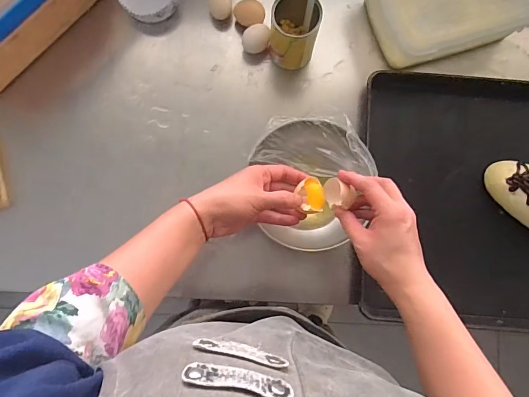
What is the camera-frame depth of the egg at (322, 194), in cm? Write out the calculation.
Opposite edges: (300, 196), (354, 188)
Real size parallel to the image plane ≈ 6.4 cm
Size in the image = √((354 - 300)² + (196 - 188)²) = 55 px
Focal length ≈ 380 px
Depth = focal length · real size / size in the image = 380 · 6.4 / 55 = 44.2 cm
